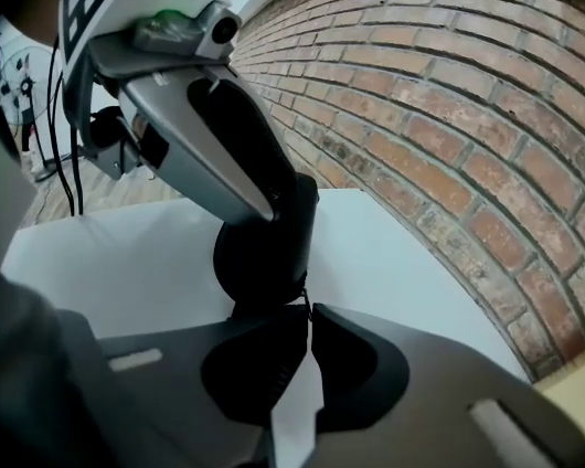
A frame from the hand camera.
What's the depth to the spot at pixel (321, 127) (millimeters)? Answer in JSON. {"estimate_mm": 402}
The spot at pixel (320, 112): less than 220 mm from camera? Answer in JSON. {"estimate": false}
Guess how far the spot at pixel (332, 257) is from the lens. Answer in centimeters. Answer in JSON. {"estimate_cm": 18.2}
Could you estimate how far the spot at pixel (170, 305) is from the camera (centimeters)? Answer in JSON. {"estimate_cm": 10.9}
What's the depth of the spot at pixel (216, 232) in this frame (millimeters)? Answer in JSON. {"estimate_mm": 164}
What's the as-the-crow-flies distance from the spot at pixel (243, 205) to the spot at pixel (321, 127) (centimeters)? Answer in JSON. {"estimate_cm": 43.9}
